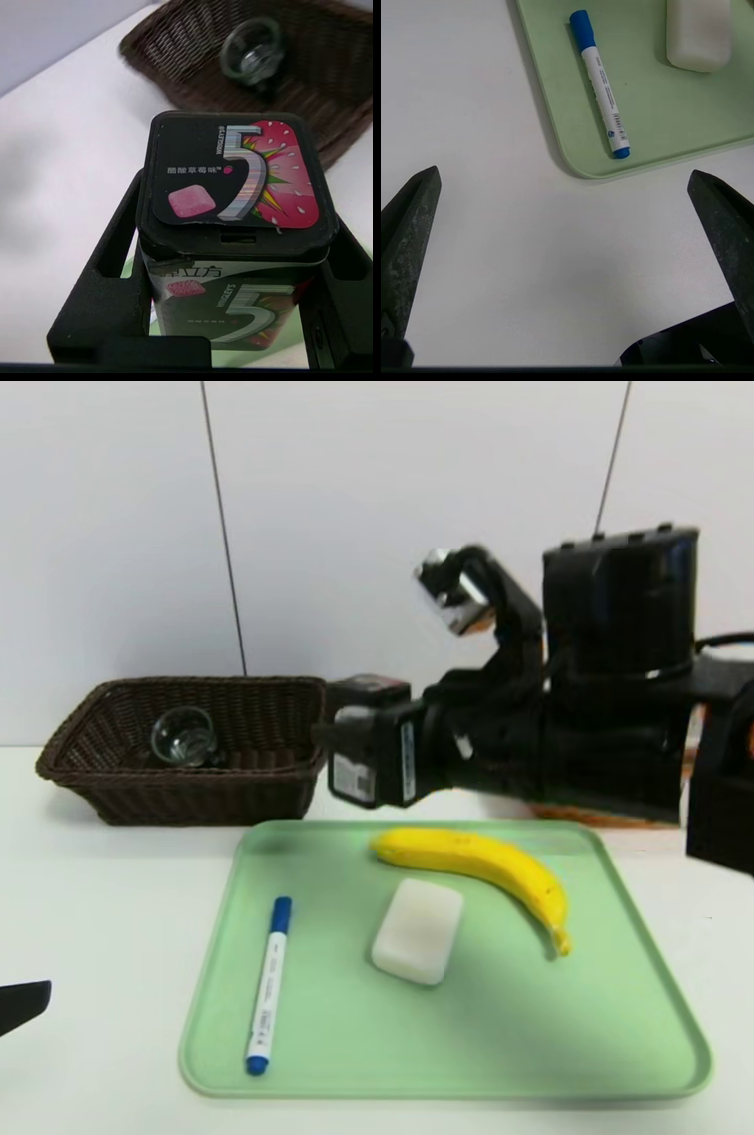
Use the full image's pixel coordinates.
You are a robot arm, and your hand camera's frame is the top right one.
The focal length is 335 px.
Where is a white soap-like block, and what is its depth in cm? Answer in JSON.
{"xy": [697, 34], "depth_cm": 32.1}
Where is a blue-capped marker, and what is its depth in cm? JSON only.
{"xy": [600, 86], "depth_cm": 30.4}
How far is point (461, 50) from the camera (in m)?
0.30
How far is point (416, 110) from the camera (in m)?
0.28
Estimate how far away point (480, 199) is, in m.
0.28
